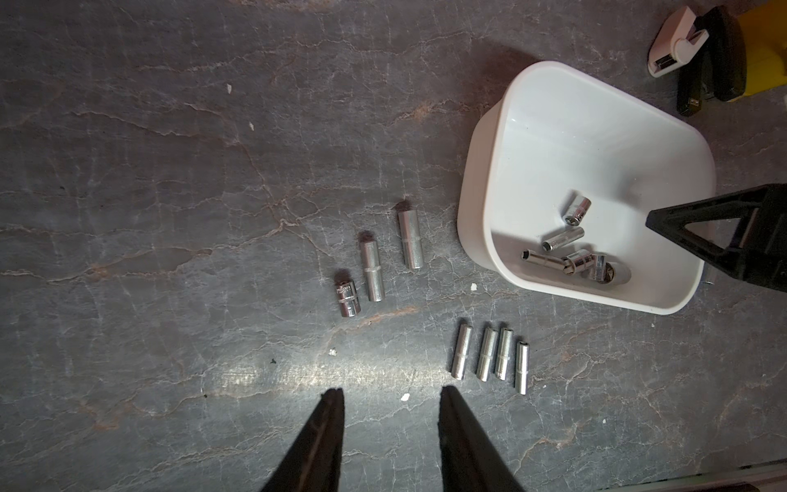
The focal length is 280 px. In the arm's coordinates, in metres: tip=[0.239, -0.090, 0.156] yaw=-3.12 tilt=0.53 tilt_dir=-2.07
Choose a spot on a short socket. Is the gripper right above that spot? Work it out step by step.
Short socket: at (345, 289)
Where the gripper would land: (345, 308)
Gap right in the image ~ 0.001 m
Gap up in the image ~ 0.014 m
Image right, in the arm's axes = (cos(yaw), sin(yaw)) = (cos(-3.12), sin(-3.12)) = (-1.000, -0.022)
Image up, in the arm's axes = (-sin(yaw), cos(yaw)) = (0.022, -1.000)
Move = gap right * image right + gap up * image up = 0.001 * (-1.000, -0.022) + 0.014 * (0.022, -1.000) = (-0.001, -0.014) m
Target = tip + move = (0.239, -0.090) + (-0.001, -0.014) = (0.238, -0.104) m
Length of the move = sqrt((-0.001)**2 + (-0.014)**2) = 0.014 m
Lined up (within 0.02 m)? 0.014 < 0.02, so yes
